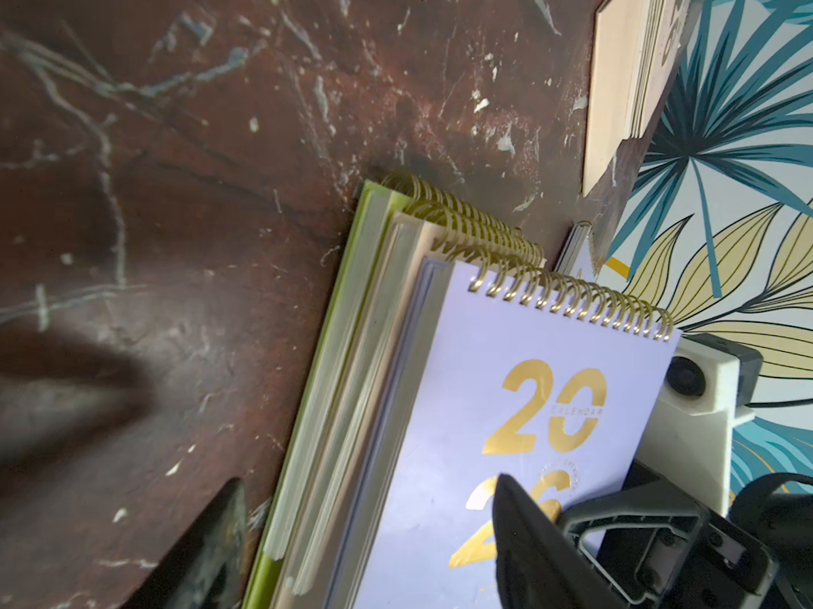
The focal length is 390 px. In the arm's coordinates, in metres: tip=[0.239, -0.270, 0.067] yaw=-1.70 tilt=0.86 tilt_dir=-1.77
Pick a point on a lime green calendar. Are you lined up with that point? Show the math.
Lime green calendar: at (264, 590)
Where the gripper would land if lowered straight down: (247, 385)
Offset right in the image ≈ -0.013 m (measured in the arm's xy plane; from this camera angle, the point appears right of the landing spot)
Offset up in the image ≈ -0.091 m
Image right, in the arm's axes = (cos(yaw), sin(yaw)) = (cos(-1.70), sin(-1.70)) = (-0.129, -0.992)
Image up, in the arm's axes = (-sin(yaw), cos(yaw)) = (0.992, -0.129)
Move = offset right * image right + offset up * image up = -0.013 * (-0.129, -0.992) + (-0.091) * (0.992, -0.129) = (-0.089, 0.025) m
Goal = tip + move = (0.239, -0.270) + (-0.089, 0.025) = (0.150, -0.245) m
Length of the move = sqrt((-0.089)^2 + 0.025^2) = 0.092 m
Lined up (within 0.02 m)? 0.092 >= 0.02, so no
